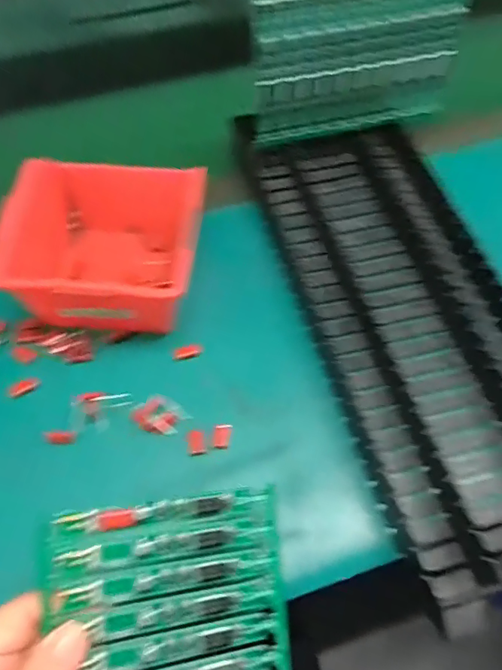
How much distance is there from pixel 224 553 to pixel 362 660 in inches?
28.93

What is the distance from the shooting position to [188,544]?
24.0cm

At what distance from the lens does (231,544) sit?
0.25 metres

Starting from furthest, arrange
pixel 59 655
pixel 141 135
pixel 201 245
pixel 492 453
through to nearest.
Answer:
1. pixel 141 135
2. pixel 201 245
3. pixel 492 453
4. pixel 59 655

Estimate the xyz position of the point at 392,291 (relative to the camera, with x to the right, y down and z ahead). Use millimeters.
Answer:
(106, -31, 386)

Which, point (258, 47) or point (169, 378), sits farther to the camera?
point (258, 47)

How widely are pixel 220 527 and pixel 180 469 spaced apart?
7.1 centimetres

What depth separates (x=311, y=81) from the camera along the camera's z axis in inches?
16.28

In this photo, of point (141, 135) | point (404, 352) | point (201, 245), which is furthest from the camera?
point (141, 135)

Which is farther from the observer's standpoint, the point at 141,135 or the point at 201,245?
the point at 141,135

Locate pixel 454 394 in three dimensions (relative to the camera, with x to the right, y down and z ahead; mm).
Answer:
(142, 43, 350)

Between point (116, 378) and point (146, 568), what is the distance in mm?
142

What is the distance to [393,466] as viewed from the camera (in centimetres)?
31.8

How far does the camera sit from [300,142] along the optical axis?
45.5cm

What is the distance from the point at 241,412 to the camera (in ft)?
1.09

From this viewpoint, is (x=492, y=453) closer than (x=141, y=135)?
Yes

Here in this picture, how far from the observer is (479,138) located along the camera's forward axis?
49.8 centimetres

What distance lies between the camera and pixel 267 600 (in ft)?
0.82

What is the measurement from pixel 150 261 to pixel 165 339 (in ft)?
0.25

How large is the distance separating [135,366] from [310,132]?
0.821ft

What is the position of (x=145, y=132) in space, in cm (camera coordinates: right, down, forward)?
(-10.1, -18.9, 49.4)

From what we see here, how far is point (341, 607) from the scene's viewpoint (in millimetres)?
827

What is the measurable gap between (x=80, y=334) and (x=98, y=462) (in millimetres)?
94
